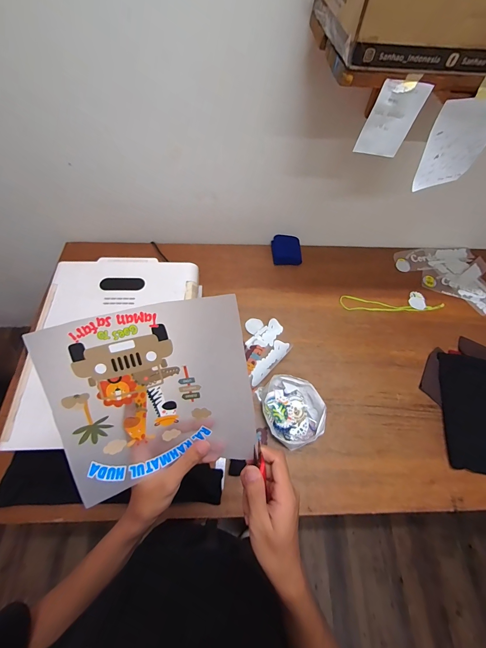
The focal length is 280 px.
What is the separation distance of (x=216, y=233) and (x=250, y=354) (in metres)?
0.514

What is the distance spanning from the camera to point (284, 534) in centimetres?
29.1

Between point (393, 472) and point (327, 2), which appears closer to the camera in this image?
point (327, 2)

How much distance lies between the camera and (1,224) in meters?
1.439

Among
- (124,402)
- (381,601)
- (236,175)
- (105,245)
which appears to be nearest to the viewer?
(124,402)

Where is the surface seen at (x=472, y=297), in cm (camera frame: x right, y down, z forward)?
(86.6, -10.0, 105.3)

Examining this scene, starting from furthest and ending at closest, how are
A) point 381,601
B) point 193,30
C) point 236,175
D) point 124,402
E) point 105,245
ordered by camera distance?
point 381,601 → point 105,245 → point 236,175 → point 193,30 → point 124,402

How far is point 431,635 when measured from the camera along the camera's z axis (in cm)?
121.2

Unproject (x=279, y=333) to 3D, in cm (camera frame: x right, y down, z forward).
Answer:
(12.4, 3.1, 94.2)

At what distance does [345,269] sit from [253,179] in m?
0.473

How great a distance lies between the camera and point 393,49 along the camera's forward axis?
38.5cm

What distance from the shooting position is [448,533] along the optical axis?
1.372 meters

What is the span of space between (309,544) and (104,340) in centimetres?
151.4

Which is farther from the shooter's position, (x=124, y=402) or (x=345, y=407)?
(x=345, y=407)

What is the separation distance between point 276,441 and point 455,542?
1327 mm

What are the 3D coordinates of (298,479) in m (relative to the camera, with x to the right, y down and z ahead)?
(0.148, 0.412, 0.740)

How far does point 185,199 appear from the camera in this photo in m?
0.987

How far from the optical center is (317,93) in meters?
0.765

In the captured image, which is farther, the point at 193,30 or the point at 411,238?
the point at 411,238

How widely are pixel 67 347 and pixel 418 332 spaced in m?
1.051

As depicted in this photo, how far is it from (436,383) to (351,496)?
44.7 cm

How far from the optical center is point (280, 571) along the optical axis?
0.290 metres

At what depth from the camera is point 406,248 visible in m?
1.149
